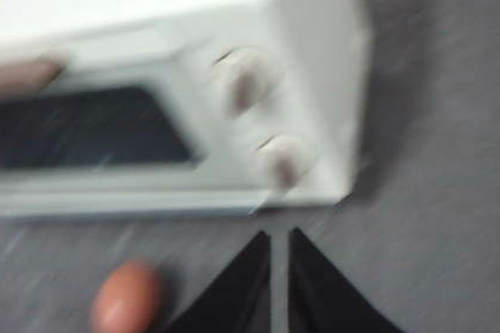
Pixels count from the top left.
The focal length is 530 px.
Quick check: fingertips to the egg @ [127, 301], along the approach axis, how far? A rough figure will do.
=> 0.20 m
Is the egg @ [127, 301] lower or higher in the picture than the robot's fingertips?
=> lower
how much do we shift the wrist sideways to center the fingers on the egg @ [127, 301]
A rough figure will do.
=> left by 0.10 m
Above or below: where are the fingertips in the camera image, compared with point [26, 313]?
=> above
